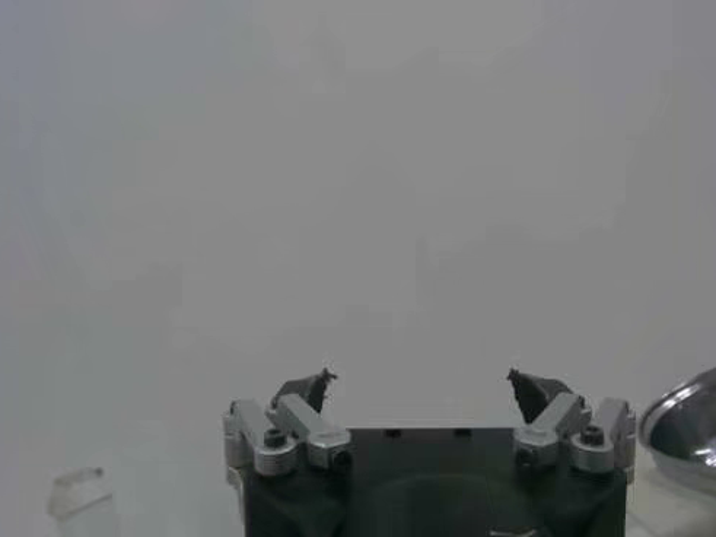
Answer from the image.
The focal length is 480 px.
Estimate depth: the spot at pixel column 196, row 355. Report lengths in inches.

approximately 27.6 in

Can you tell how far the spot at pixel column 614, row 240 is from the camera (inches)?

approximately 26.6 in

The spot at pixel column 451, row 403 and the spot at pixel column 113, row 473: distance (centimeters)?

approximately 49.8 cm

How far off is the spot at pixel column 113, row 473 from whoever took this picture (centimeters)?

approximately 71.3 cm

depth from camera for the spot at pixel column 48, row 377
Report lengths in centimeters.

approximately 71.0 cm

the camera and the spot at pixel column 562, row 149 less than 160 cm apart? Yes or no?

yes

